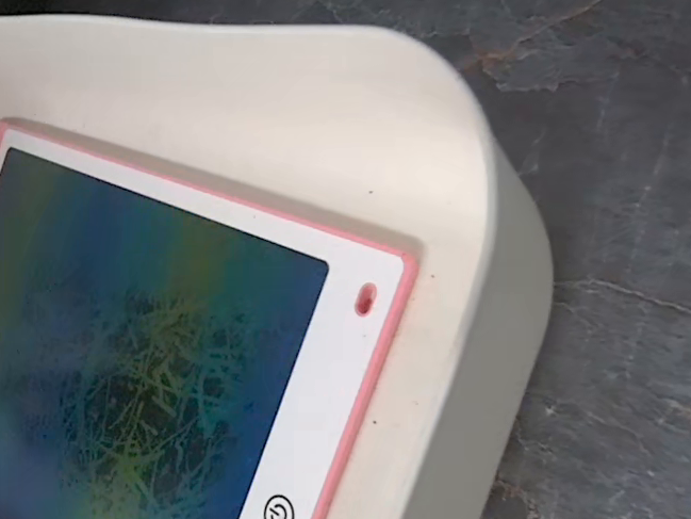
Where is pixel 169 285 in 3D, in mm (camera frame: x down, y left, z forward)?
(10, 77, 301)

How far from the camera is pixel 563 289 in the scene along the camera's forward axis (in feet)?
0.738

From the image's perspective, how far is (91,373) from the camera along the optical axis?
314 mm

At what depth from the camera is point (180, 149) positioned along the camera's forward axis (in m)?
0.317

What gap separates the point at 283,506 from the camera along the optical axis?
24.9 centimetres

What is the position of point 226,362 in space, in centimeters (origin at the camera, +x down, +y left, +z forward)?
(3.8, 4.9, 27.7)

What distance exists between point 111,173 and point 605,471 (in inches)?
9.56

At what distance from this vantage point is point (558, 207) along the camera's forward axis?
0.760 feet

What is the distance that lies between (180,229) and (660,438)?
192 millimetres

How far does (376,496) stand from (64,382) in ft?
0.558

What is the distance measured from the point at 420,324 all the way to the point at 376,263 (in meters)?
0.025

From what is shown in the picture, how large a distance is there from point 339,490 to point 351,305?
60mm

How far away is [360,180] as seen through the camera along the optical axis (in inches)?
10.47

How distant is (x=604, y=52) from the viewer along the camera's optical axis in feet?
0.775

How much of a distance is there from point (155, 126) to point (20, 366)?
0.444 ft

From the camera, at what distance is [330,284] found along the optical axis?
0.859ft

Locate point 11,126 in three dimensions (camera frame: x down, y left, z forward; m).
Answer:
(-0.072, 0.193, 0.390)

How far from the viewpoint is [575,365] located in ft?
0.715
